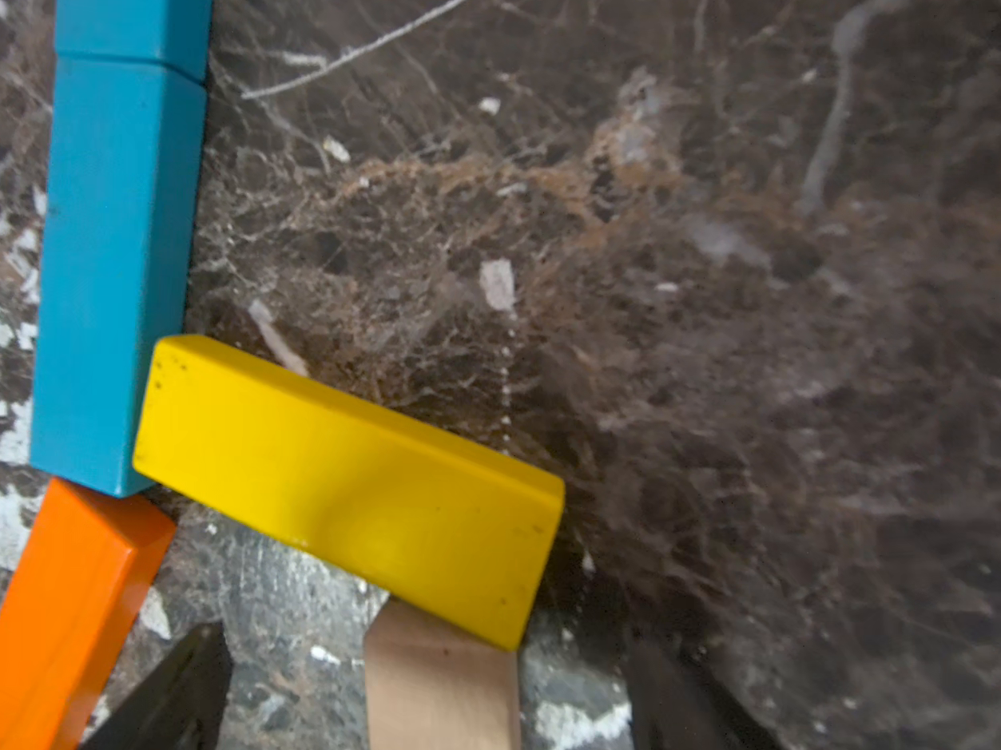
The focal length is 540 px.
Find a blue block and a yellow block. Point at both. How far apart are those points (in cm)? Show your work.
Blue block: at (128, 125), depth ≈ 11.4 cm
Yellow block: at (431, 515), depth ≈ 10.2 cm
Difference in the image plane ≈ 9.8 cm
Depth difference = 11.4 - 10.2 = 1.2 cm
Distance = sqrt(difference in the image plane^2 + depth difference^2) = sqrt(9.8^2 + 1.2^2) = 9.9 cm
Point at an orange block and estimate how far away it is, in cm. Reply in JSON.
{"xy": [96, 549], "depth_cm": 12.7}
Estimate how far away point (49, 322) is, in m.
0.123
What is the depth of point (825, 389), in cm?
9.7
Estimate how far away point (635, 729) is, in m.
0.091
